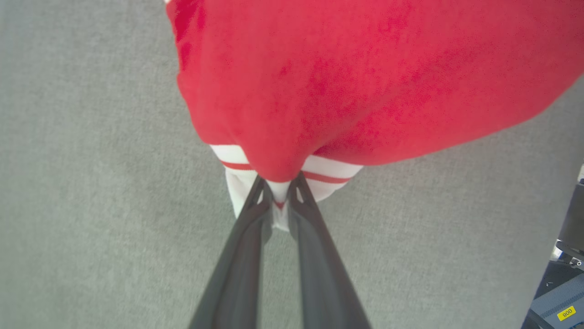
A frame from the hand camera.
<question>In three-dimensional space, how far apart are pixel (x=44, y=195) and pixel (x=179, y=297)?
1. 14.3 centimeters
2. 23.5 centimeters
3. 38.8 centimeters
4. 8.6 centimeters</question>
<answer>1</answer>
<question>Does the gap between the lens and pixel (x=436, y=295) exceed 30 centimeters?
1. No
2. Yes</question>
<answer>1</answer>
<question>Could you check if pixel (x=44, y=195) is closer to the camera than 30 centimeters?
1. No
2. Yes</question>
<answer>2</answer>
<question>i need the depth for pixel (x=176, y=92)
1. 5.1 centimeters
2. 8.7 centimeters
3. 14.8 centimeters</question>
<answer>3</answer>
<question>What distance separates pixel (x=149, y=66) from the camera?
1. 7.6 centimeters
2. 15.0 centimeters</question>
<answer>2</answer>
